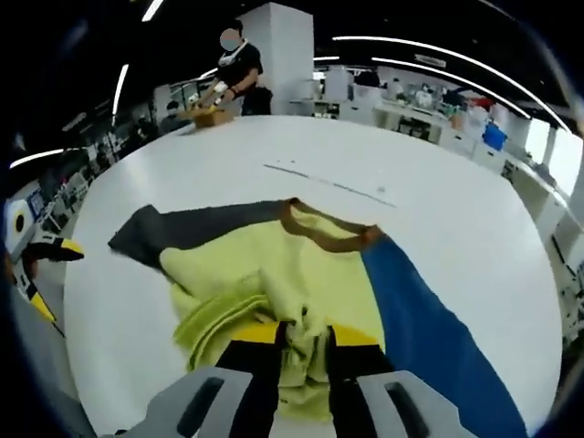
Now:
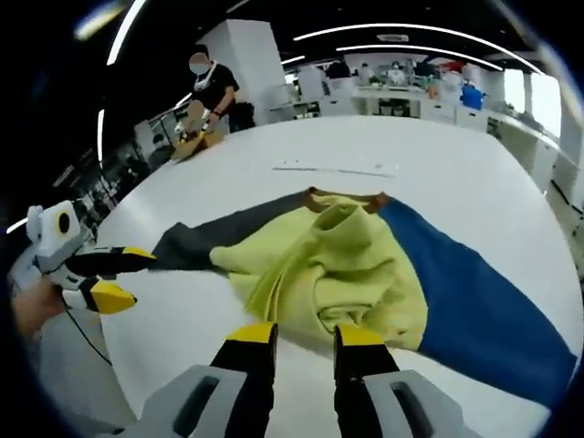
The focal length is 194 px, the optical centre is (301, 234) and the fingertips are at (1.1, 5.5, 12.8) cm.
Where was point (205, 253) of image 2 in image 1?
[159, 250]
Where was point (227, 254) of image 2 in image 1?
[176, 260]
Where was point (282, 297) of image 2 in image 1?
[211, 343]
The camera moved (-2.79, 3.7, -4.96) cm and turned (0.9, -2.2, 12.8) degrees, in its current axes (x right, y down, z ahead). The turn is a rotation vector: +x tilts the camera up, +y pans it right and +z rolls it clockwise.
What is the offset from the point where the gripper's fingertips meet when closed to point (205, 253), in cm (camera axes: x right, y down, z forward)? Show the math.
Same point in image 1: (159, 250)
Lens distortion: too large to triangulate
Depth ≈ 27.3 cm
Right of the camera ≈ -14.8 cm
Down from the camera ≈ 2.9 cm
Offset = (right, down, depth) - fingertips = (-14.8, 2.9, 27.3) - (1.1, 5.5, 12.8) = (-15.9, -2.6, 14.5) cm
Between the fingers? no
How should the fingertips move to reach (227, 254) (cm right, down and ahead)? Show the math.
Same point in image 1: (176, 260)
Lens distortion: too large to triangulate
Depth ≈ 24.9 cm
Right of the camera ≈ -10.1 cm
Down from the camera ≈ 2.7 cm
Offset = (right, down, depth) - fingertips = (-10.1, 2.7, 24.9) - (1.1, 5.5, 12.8) = (-11.2, -2.8, 12.1) cm
Between the fingers? no
